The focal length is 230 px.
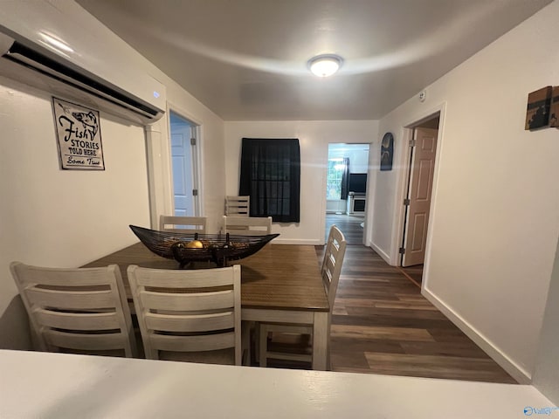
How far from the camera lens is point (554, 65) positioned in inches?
50.6

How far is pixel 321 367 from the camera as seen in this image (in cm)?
107

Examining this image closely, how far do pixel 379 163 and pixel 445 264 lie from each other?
2136 millimetres

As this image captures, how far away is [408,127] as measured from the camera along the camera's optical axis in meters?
2.95

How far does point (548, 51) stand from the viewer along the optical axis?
131cm

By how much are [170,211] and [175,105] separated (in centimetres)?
110

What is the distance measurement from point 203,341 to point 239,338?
0.15 meters

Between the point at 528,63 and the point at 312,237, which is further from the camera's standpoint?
the point at 312,237

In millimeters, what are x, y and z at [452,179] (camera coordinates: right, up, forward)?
(1596, 277, 2084)

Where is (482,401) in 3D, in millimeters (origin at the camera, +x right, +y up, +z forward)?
(408, -387, 455)

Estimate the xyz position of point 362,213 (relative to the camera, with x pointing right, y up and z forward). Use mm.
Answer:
(2889, -136, 7840)

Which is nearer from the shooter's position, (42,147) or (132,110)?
(42,147)

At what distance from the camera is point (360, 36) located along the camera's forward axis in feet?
5.09

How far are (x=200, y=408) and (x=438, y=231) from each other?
8.45ft

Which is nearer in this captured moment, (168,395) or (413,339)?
(168,395)

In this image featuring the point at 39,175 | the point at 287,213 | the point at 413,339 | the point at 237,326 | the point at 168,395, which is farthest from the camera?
the point at 287,213

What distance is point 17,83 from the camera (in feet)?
3.56

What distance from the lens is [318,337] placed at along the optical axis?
1.07m

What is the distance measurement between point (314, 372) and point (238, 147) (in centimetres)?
396

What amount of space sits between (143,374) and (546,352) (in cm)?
84

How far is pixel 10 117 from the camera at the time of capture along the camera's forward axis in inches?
41.6

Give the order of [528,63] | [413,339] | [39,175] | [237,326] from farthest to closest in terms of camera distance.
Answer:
[413,339] → [528,63] → [39,175] → [237,326]

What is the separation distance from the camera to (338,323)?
6.68 ft
